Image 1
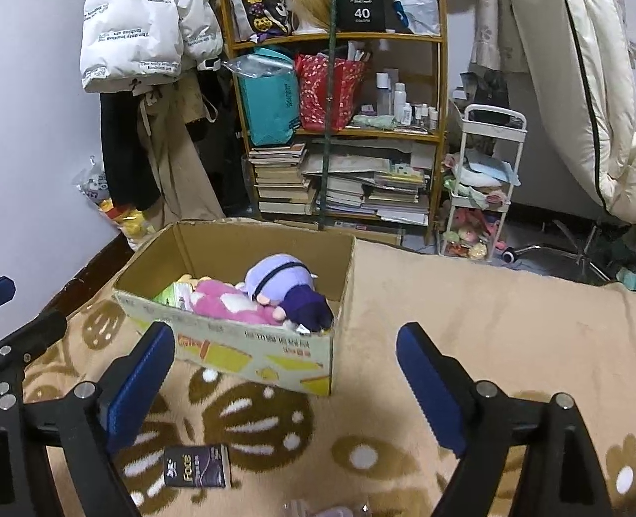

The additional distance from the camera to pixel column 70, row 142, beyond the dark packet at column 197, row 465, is 0.60 m.
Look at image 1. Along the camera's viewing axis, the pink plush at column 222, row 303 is 0.30 m out.
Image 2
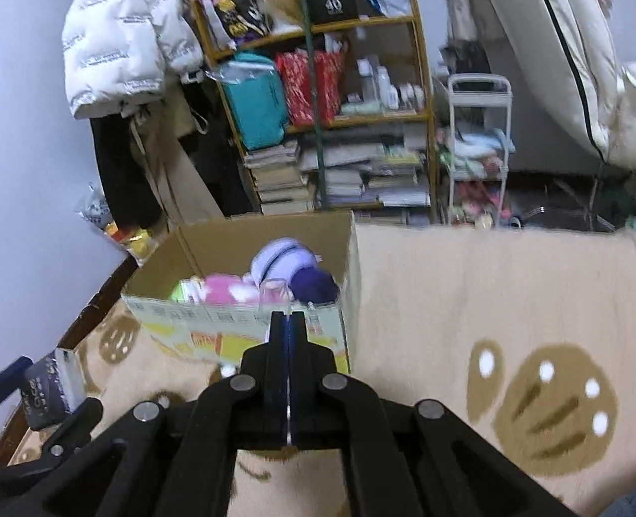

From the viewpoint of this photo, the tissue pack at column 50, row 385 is 0.12 m away.
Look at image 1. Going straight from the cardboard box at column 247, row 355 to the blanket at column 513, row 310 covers 0.36 m.
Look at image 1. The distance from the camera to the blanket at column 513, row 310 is 0.38 m.
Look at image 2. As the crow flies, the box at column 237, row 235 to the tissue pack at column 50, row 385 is 0.29 m.
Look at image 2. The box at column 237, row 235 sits 0.38 m from the camera.
